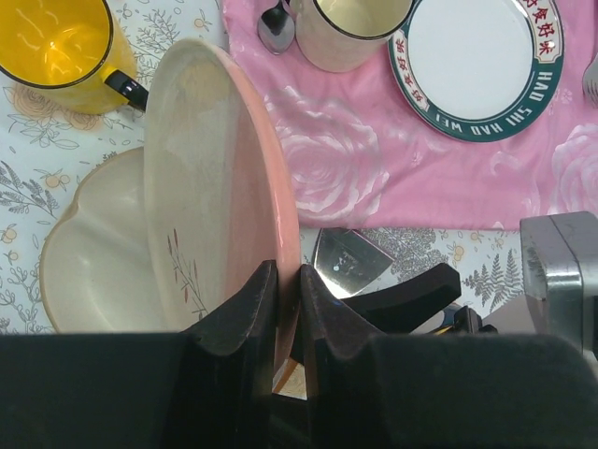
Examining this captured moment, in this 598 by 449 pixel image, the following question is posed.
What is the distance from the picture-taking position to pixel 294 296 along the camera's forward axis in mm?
137

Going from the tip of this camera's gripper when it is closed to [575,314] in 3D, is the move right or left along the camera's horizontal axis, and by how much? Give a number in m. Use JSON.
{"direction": "right", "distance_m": 0.089}

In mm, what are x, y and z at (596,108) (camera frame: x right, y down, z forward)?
(353, -137, 419)

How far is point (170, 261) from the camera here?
0.860ft

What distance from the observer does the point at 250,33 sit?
34.0 centimetres

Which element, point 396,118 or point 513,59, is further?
point 513,59

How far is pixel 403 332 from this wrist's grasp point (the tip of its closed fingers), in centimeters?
8.9

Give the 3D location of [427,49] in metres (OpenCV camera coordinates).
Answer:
(0.141, -0.185, 0.377)

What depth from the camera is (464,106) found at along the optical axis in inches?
15.19

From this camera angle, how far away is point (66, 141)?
33.4 cm

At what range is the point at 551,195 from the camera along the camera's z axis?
400 millimetres

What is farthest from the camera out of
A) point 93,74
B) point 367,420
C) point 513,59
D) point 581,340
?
point 513,59

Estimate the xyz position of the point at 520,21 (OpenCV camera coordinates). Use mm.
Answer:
(248, -222, 391)

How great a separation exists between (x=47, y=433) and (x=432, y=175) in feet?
1.291

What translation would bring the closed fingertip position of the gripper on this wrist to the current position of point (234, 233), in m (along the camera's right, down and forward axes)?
(-0.026, -0.015, 0.025)

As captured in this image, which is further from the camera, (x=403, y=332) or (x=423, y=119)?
(x=423, y=119)

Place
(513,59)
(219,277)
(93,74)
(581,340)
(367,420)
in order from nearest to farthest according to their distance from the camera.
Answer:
(367,420)
(581,340)
(219,277)
(93,74)
(513,59)

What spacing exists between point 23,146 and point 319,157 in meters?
0.271

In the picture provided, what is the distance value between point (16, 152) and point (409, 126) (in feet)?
1.219

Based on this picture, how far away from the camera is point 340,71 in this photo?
36.2 cm

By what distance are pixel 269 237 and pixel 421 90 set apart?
311 mm

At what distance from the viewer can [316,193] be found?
13.76 inches

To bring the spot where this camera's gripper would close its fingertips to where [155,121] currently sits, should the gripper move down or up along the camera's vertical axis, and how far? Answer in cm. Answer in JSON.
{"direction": "up", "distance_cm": 8.9}

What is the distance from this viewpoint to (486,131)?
0.383m

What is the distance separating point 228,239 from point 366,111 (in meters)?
0.244

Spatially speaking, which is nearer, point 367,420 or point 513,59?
point 367,420

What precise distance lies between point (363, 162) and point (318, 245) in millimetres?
94
